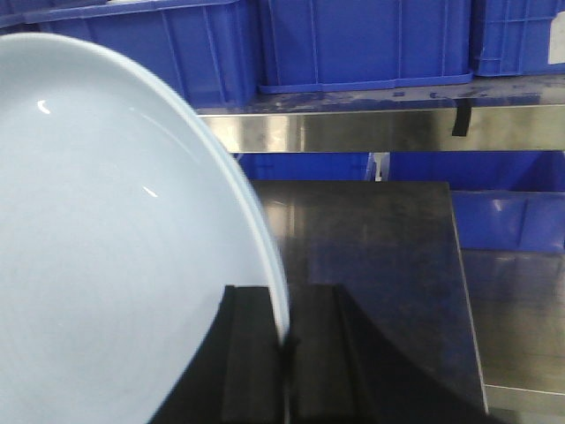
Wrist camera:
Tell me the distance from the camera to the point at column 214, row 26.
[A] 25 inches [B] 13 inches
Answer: A
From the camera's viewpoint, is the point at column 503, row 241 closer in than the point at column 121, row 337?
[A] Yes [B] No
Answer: B
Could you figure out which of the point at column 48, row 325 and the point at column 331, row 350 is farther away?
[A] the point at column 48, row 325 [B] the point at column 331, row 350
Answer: A
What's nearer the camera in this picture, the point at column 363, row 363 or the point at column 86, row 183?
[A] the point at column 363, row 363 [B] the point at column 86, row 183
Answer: A
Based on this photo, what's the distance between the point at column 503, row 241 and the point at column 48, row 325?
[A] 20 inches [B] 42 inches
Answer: B
